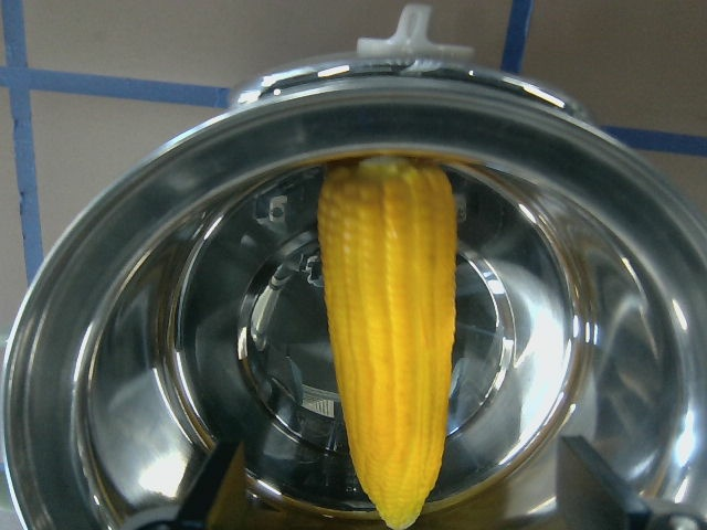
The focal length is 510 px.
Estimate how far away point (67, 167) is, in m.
0.262
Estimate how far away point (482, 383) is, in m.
0.260
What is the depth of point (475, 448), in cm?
26.2
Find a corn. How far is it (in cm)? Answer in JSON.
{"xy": [387, 215], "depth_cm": 17.0}
